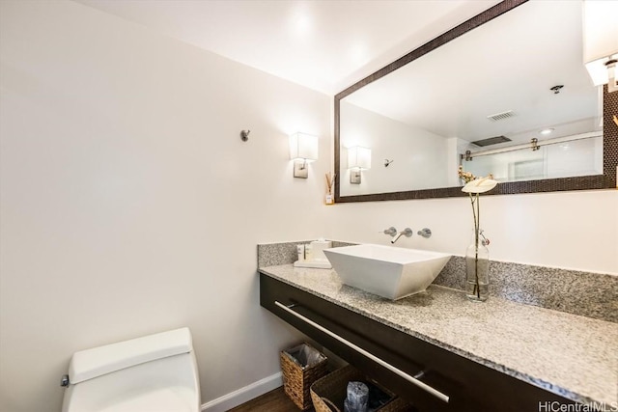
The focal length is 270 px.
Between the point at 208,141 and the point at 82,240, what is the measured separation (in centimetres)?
78

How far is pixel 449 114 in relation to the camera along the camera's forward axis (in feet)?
4.62

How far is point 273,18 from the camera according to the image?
1336mm

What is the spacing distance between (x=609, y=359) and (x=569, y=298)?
0.36m

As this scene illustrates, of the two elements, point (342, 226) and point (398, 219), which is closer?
point (398, 219)

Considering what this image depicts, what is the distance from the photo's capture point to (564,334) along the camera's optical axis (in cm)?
80

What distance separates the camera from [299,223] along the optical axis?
1949mm

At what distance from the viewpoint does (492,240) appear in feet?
3.89

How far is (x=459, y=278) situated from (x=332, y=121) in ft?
4.70

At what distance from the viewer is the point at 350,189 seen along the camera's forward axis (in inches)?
77.2

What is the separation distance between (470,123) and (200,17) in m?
1.44

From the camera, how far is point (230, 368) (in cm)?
162

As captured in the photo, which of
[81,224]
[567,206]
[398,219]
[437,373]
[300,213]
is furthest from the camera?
[300,213]

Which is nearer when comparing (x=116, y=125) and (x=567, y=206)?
(x=567, y=206)

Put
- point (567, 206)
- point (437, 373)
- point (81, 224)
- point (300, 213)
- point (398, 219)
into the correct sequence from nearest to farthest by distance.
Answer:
point (437, 373) < point (567, 206) < point (81, 224) < point (398, 219) < point (300, 213)

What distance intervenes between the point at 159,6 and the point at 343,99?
48.9 inches

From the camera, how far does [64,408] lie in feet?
3.42

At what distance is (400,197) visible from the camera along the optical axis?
159 centimetres

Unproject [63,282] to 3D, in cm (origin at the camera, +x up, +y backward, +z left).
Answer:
(-34, -118, 109)

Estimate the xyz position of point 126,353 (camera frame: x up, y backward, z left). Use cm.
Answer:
(-66, -118, 81)

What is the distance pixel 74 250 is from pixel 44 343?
40 centimetres

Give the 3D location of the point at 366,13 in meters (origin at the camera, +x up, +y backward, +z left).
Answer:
(0.95, -1.31, -0.28)
